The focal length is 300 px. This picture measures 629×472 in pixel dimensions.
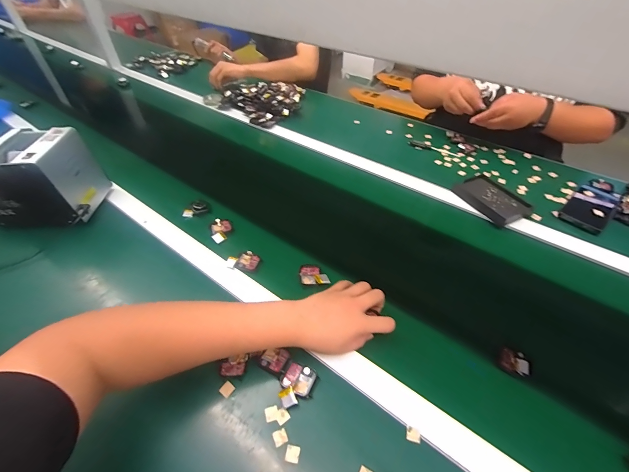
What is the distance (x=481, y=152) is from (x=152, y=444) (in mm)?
933

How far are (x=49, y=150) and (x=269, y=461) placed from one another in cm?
60.9

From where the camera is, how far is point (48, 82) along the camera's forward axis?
1.63 m

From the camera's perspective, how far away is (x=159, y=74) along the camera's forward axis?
112.5cm

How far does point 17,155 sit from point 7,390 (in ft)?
1.46

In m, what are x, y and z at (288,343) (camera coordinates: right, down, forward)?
(-0.033, 0.136, 0.379)

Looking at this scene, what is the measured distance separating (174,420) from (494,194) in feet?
2.42

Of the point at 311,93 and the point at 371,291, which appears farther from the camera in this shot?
the point at 311,93

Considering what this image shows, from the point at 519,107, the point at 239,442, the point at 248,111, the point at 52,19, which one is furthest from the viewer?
the point at 52,19

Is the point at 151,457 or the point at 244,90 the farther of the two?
the point at 244,90

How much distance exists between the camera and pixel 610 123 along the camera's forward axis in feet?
2.43

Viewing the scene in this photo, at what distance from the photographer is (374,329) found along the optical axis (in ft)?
1.32

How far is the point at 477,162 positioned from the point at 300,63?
0.69 metres

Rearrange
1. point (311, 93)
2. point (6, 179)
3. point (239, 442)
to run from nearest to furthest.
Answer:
point (239, 442), point (6, 179), point (311, 93)

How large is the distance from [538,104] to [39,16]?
8.542 ft

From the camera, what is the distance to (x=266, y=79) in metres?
1.09

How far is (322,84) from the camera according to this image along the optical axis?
138.8 centimetres

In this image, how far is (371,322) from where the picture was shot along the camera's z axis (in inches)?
15.81

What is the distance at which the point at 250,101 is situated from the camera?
949mm

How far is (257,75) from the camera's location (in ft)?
3.60

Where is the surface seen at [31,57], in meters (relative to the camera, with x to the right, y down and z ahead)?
(-1.466, -0.926, 1.549)

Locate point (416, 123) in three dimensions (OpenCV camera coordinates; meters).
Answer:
(0.312, -0.341, 0.911)

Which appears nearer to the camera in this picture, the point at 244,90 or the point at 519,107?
the point at 519,107
